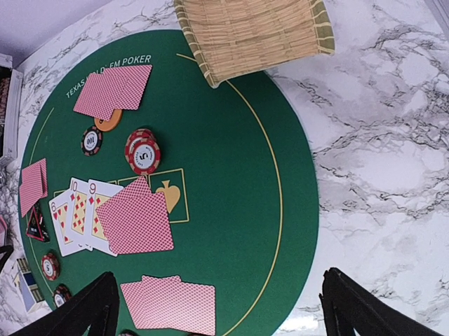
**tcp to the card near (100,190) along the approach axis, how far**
About 178 millimetres.

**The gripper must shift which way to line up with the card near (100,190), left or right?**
Left.

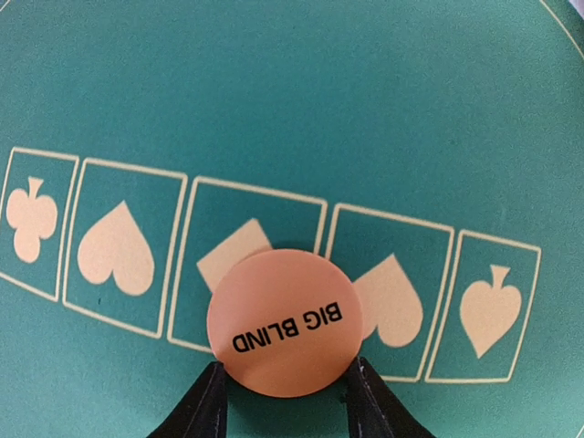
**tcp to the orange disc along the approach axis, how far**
About 5 millimetres.

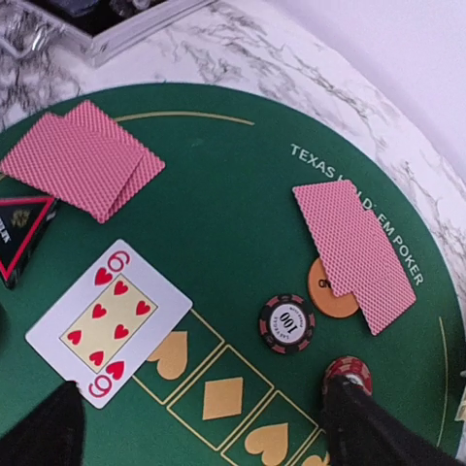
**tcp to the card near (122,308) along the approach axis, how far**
About 94 millimetres.

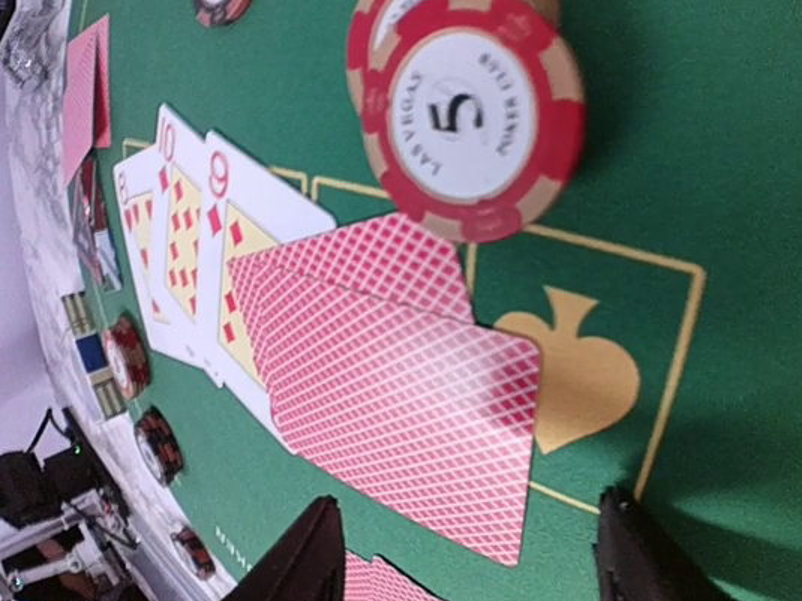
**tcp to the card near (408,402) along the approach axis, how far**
About 29 millimetres.

